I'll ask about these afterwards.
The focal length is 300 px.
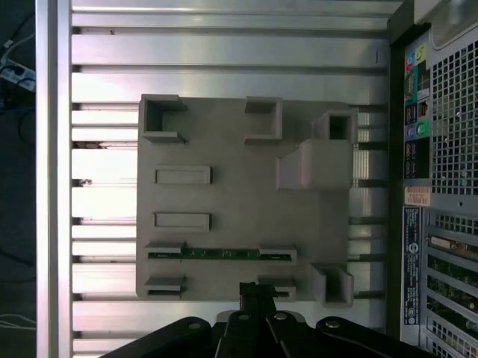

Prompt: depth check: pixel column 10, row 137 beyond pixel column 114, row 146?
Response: Yep

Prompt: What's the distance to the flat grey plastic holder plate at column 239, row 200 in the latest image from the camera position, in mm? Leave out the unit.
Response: 300

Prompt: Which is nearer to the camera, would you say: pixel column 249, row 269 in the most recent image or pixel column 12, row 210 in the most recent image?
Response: pixel column 249, row 269 in the most recent image

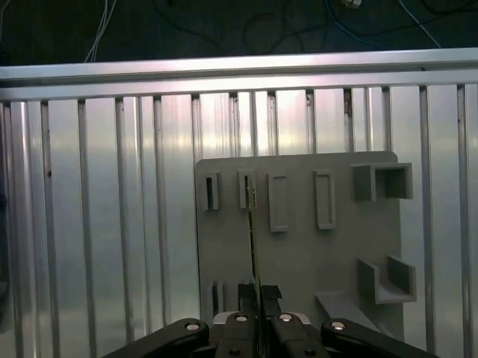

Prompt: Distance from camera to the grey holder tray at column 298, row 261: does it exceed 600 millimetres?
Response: Nope

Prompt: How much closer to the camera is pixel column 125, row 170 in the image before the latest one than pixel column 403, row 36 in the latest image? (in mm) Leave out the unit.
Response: 851

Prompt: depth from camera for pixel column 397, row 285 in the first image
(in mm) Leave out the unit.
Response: 298

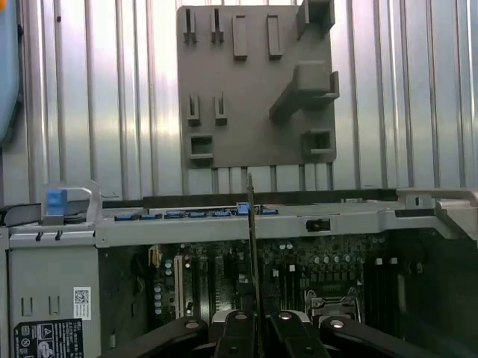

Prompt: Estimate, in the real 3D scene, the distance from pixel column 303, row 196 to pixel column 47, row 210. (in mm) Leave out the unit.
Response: 283

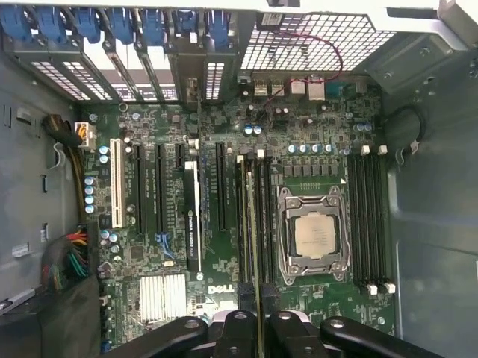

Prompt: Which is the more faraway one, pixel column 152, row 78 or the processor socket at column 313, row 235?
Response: processor socket at column 313, row 235

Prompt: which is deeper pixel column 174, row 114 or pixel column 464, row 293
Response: pixel column 174, row 114

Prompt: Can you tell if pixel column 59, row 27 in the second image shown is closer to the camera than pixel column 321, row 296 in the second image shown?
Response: Nope

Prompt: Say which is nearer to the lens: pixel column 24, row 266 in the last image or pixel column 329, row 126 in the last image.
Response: pixel column 24, row 266 in the last image

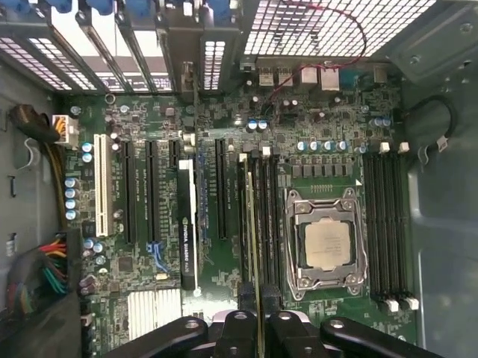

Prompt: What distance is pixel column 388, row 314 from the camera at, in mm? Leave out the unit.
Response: 286

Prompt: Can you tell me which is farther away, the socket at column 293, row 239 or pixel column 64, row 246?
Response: socket at column 293, row 239

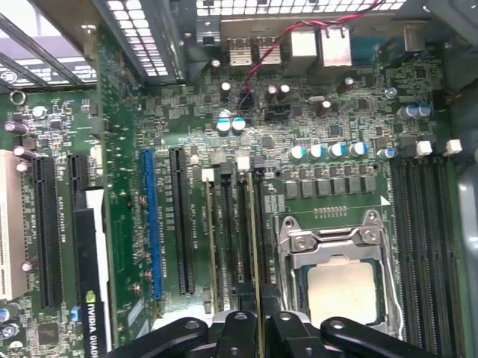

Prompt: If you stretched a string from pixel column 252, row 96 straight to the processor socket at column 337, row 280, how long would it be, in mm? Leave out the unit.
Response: 126

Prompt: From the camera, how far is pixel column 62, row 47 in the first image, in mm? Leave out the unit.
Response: 302

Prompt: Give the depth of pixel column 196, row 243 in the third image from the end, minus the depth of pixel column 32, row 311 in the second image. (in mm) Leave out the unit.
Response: -77

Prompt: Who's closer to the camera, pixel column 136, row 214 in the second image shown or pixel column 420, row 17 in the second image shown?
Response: pixel column 136, row 214 in the second image shown

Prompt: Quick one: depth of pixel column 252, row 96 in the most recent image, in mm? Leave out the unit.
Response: 177

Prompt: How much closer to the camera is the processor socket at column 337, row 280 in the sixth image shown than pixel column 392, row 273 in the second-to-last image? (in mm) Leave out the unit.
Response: 100

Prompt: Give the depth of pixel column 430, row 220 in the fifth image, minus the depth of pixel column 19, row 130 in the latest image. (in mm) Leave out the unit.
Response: 95

